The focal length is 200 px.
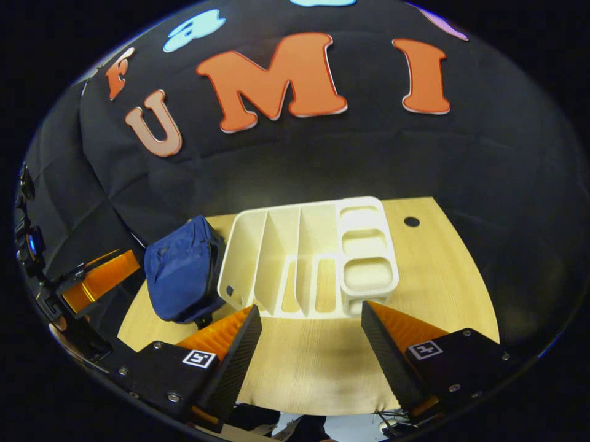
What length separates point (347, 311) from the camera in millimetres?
356

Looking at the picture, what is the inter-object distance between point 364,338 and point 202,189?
2.528 feet

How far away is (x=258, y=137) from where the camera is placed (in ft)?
1.714

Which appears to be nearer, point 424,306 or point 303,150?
point 424,306

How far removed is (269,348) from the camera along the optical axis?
1.118 feet

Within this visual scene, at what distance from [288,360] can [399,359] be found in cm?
35.9

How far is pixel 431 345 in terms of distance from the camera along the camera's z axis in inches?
2.29

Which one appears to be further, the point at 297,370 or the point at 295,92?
the point at 295,92

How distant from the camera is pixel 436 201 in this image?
61.9 centimetres

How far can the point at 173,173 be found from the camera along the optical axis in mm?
658

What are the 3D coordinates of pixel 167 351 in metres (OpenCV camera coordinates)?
(-0.064, 0.071, 0.060)

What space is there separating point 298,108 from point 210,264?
52.5 cm

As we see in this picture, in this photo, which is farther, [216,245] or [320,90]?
[216,245]

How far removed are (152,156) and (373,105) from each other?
78.1 centimetres

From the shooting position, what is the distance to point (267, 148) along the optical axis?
551 mm

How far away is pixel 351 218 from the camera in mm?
389

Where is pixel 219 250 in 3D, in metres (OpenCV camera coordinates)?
(-0.224, 0.096, 0.552)

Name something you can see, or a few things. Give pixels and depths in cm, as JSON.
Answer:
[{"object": "wooden table", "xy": [448, 270], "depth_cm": 37.4}, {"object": "blue schoolbag", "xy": [180, 273], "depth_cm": 48.7}, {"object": "white bookshelf", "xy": [306, 261], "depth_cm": 52.1}]
